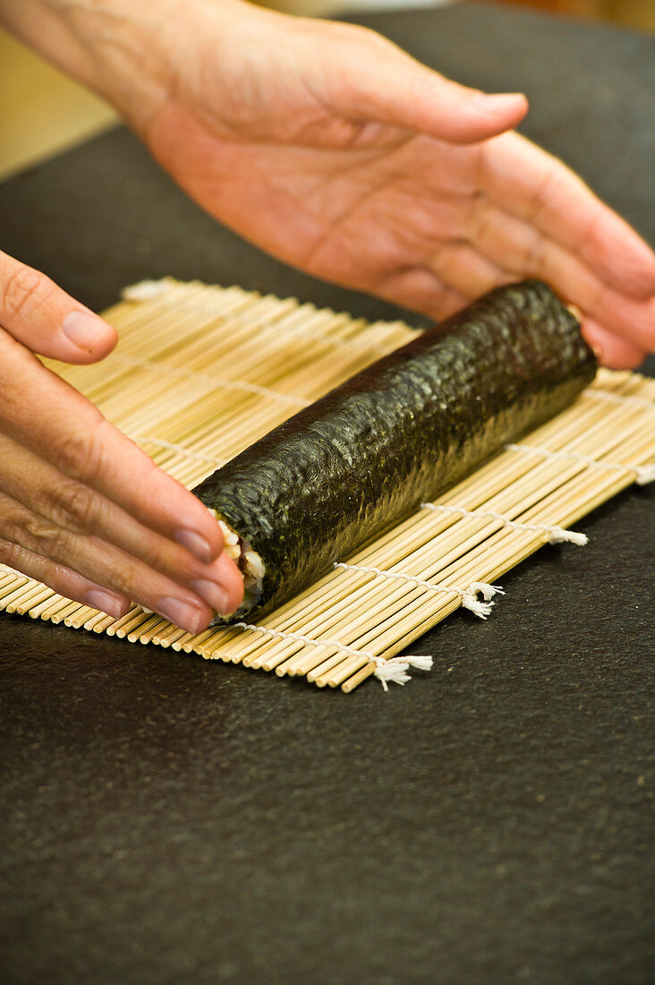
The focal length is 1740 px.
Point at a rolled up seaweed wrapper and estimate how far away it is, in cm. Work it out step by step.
Position in the image: (395, 437)
Edge pixels: (238, 550), (573, 316)
Apparent size = √((573 − 238)² + (550 − 316)²) = 409 px
Real size ≈ 15.5 cm
Depth = focal length × real size / apparent size = 1740 × 15.5 / 409 = 65.9 cm
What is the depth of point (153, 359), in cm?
80.3
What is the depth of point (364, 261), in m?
0.822
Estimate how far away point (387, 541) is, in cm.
65.7
